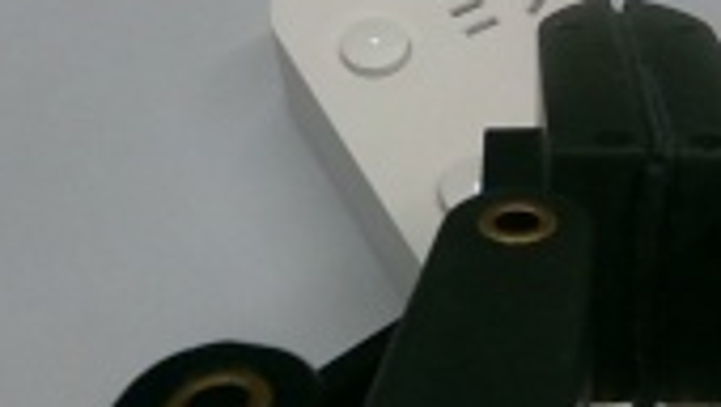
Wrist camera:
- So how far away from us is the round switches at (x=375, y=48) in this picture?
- 19.7 cm.
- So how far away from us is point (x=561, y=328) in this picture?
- 6.4 cm.
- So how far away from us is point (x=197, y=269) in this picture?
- 21.5 cm.
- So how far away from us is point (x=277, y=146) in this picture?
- 23.0 cm.
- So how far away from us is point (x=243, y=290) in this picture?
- 21.1 cm.
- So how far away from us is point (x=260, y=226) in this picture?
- 21.9 cm.
